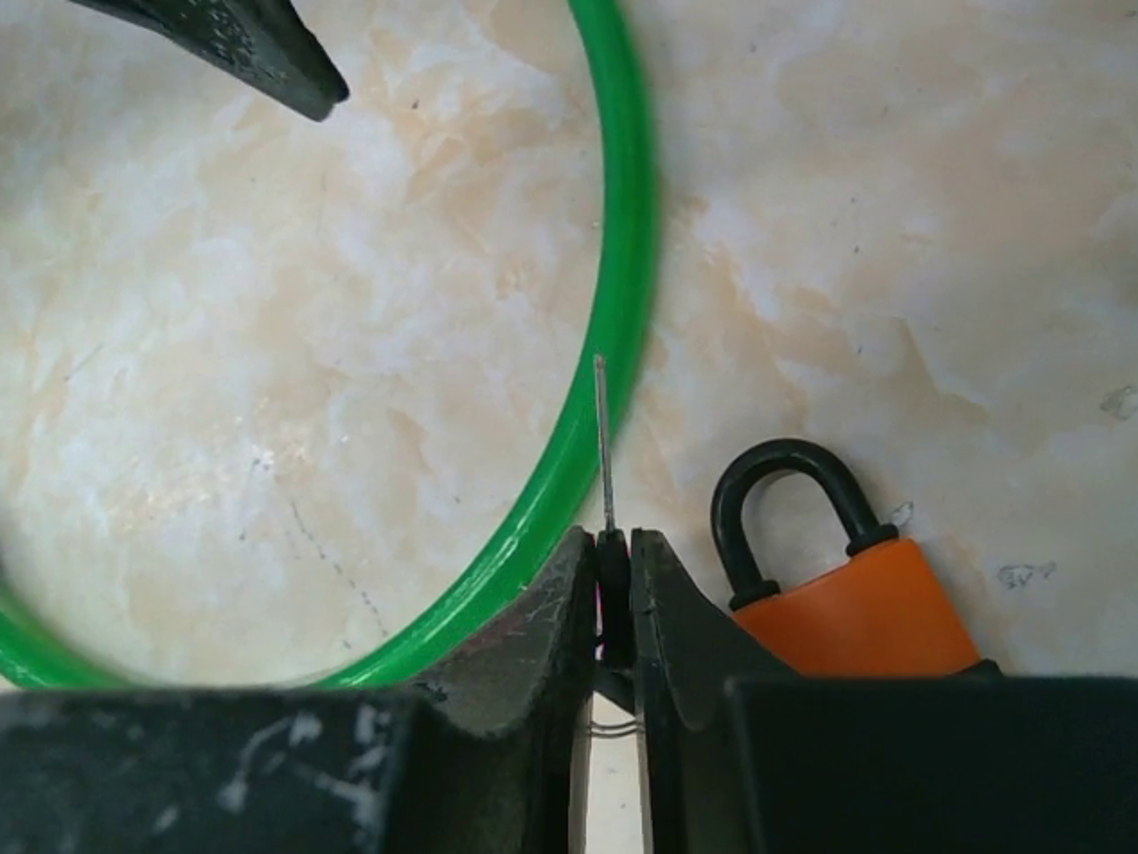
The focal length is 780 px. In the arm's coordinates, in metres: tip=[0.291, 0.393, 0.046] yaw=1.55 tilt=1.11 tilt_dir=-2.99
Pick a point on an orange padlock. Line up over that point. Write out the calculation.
Orange padlock: pixel (860, 624)
Going straight down, the gripper lands at: (619, 544)
Gap right in the picture ~ 0.043 m
Gap up in the picture ~ -0.015 m
Picture right, in the arm's axes = (cos(yaw), sin(yaw)) = (cos(1.55), sin(1.55)) = (0.021, 1.000)
Picture up, in the arm's axes = (-sin(yaw), cos(yaw)) = (-1.000, 0.021)
Move = gap right * picture right + gap up * picture up = 0.043 * (0.021, 1.000) + (-0.015) * (-1.000, 0.021) = (0.016, 0.043) m
Target = tip + move = (0.291, 0.393) + (0.016, 0.043) = (0.307, 0.436) m
Length of the move = sqrt(0.016**2 + 0.043**2) = 0.046 m
Lined up before moving (within 0.02 m)? 0.046 >= 0.02, so no
